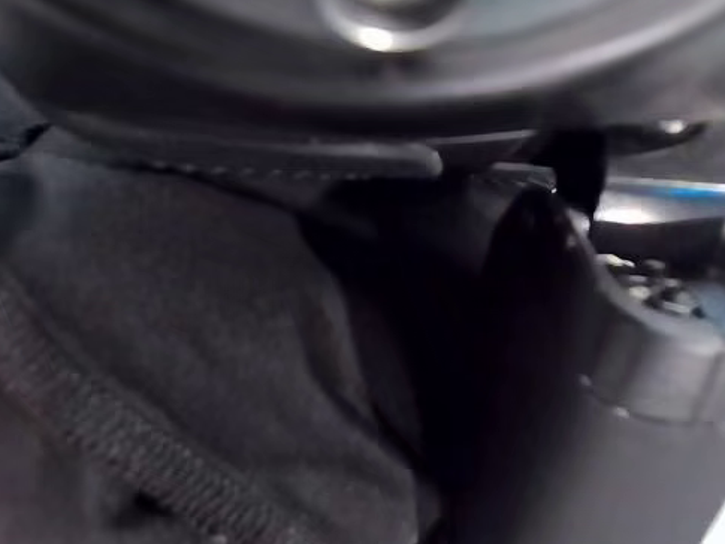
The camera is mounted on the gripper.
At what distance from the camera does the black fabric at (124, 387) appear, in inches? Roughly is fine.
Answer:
3 in
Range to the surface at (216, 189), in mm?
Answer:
84 mm
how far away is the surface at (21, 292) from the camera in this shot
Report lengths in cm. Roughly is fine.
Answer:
7 cm
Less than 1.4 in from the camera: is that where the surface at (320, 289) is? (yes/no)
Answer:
no
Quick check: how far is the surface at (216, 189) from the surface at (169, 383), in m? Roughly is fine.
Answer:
0.04 m
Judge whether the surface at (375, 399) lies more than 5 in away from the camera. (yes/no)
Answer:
no
